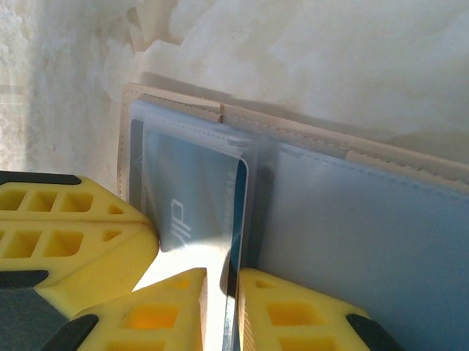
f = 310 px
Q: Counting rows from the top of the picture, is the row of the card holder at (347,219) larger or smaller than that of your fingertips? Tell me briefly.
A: The row number is smaller for the card holder at (347,219).
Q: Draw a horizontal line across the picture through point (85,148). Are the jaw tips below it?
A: Yes.
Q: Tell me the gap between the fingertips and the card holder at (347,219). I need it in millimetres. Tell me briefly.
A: Roughly 42 millimetres.
